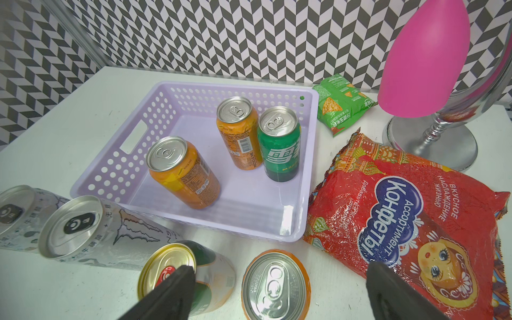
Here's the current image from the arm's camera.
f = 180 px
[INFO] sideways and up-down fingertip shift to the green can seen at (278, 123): right 0.9cm / up 2.9cm
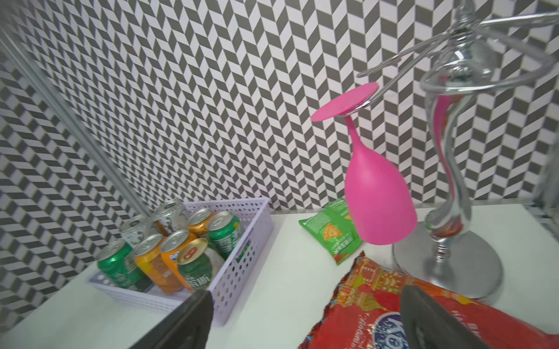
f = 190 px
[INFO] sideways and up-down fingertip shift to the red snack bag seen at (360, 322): right 8.0cm / down 16.9cm
